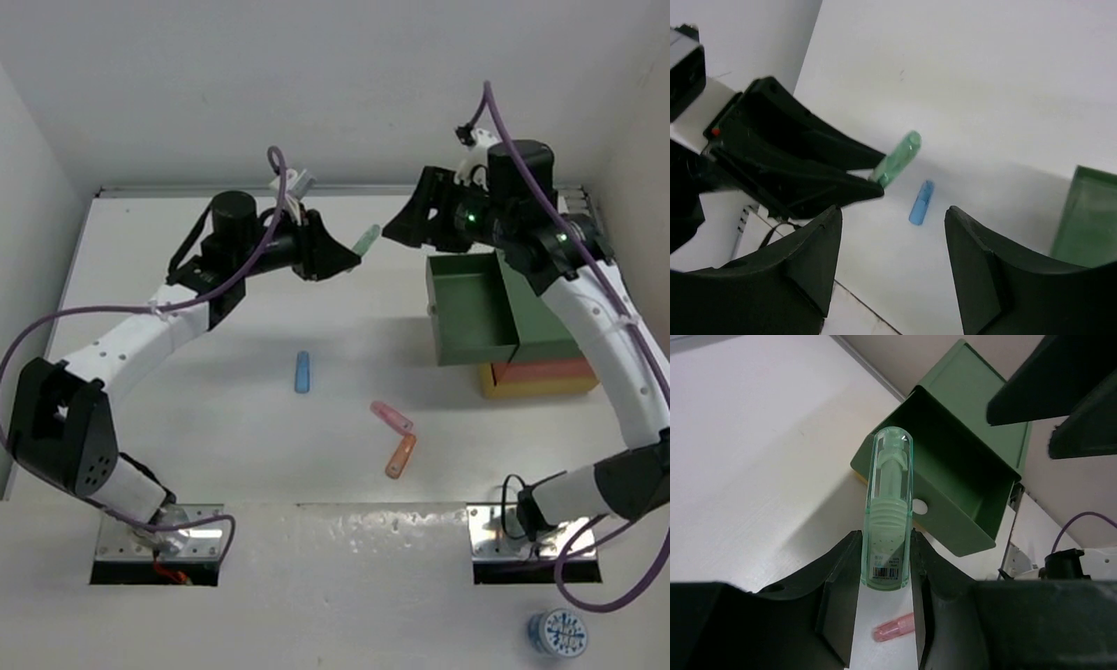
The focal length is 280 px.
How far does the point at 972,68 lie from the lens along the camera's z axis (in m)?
0.497

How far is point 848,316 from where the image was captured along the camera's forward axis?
1.900 ft

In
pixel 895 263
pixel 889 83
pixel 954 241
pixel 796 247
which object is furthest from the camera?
pixel 889 83

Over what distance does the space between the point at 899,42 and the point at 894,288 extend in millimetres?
511

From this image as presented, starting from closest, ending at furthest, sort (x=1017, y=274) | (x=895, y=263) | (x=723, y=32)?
1. (x=1017, y=274)
2. (x=895, y=263)
3. (x=723, y=32)

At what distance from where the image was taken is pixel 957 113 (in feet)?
1.652

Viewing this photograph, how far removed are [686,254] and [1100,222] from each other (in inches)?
38.78

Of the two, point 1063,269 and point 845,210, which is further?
point 845,210

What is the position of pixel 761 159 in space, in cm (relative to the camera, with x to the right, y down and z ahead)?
(-9.6, -0.7, 19.0)

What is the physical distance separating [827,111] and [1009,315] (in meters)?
0.687

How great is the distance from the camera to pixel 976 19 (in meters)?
0.504

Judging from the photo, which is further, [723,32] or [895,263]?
[723,32]

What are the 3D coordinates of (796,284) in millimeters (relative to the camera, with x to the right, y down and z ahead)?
(-30, 33, 80)

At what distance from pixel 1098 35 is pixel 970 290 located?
1.527ft

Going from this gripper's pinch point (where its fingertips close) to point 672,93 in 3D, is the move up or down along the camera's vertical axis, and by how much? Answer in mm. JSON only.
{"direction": "up", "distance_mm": 70}

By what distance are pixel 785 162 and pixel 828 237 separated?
104mm

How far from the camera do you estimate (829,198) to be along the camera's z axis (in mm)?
229

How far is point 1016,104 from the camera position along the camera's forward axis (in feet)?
1.473

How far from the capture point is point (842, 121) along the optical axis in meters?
0.662

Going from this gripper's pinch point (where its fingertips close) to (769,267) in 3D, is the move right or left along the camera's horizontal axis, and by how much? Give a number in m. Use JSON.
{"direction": "left", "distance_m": 0.029}

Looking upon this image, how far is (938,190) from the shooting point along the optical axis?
1.661 ft

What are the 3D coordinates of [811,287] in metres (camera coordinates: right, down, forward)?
(-0.030, 0.040, 0.094)

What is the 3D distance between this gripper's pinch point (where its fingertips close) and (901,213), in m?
0.399

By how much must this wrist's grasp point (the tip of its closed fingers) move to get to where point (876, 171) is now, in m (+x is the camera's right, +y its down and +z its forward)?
(-0.015, -0.021, 0.073)

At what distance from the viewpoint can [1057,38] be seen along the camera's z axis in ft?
1.398

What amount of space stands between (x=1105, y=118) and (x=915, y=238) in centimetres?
35.5

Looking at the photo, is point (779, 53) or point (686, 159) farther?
point (779, 53)
